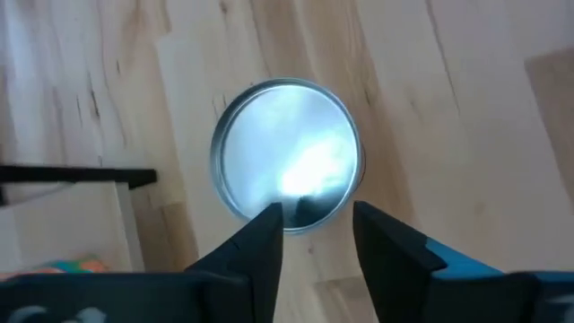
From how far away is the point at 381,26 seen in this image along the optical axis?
0.683ft

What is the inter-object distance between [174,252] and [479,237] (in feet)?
0.768

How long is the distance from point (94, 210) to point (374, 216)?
219mm

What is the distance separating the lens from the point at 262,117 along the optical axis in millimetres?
125

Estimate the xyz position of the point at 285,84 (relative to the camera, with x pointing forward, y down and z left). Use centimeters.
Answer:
(12.2, -3.4, 0.2)

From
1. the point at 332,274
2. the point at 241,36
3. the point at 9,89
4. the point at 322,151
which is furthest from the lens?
the point at 9,89

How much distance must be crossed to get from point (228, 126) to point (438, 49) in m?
0.159

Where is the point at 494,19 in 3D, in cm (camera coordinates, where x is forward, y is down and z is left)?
(18.9, -9.5, -13.4)

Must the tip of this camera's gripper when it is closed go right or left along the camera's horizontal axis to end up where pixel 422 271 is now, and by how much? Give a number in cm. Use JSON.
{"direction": "right", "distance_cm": 1.7}

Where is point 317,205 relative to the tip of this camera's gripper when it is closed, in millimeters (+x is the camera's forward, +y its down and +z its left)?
(7, -3, -1)

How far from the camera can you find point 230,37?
0.791 ft

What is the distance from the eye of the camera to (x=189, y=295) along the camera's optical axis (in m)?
0.036

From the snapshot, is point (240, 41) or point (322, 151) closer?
point (322, 151)

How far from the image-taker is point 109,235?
216mm

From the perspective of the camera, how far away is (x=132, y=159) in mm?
266

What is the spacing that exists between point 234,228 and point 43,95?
25.3 centimetres

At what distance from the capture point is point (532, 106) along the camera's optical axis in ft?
0.596

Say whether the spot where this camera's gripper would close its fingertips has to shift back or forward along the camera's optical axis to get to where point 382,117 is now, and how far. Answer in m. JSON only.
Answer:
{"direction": "forward", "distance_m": 0.097}

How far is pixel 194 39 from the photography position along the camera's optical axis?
0.823 feet

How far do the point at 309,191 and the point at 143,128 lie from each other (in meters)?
0.207

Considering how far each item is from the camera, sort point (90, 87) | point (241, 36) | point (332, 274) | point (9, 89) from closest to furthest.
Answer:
point (332, 274), point (241, 36), point (90, 87), point (9, 89)

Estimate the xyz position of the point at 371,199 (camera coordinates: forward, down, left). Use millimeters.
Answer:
(207, 25, -58)

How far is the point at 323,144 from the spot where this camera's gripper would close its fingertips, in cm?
2.9

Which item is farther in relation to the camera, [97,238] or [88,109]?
[88,109]

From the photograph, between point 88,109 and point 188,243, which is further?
point 88,109

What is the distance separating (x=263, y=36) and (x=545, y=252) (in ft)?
0.805

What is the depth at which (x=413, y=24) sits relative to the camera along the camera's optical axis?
0.663 ft
